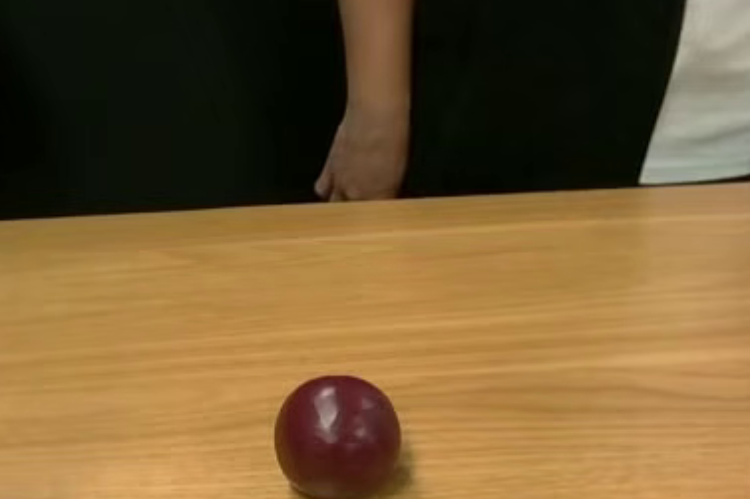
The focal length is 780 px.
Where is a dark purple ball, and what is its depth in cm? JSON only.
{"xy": [335, 426], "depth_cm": 31.0}
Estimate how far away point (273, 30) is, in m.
0.643
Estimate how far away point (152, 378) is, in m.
0.417
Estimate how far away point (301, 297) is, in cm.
48.6
